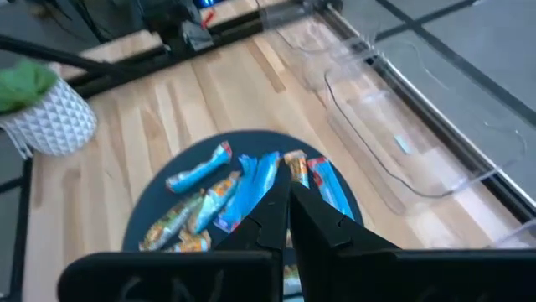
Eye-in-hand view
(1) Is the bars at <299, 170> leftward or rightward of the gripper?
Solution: right
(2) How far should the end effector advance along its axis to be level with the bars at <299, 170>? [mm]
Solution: approx. 306 mm
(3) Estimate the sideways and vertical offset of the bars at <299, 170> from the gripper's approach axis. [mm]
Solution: right 43 mm, down 134 mm
